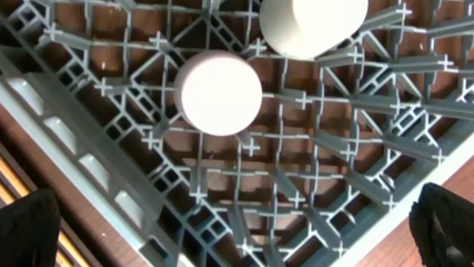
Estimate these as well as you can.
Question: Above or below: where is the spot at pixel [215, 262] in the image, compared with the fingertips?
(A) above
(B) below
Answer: B

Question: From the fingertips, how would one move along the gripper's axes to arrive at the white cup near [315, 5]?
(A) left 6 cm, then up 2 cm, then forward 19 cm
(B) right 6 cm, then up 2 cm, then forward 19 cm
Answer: B

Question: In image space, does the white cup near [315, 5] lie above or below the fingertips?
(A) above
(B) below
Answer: A

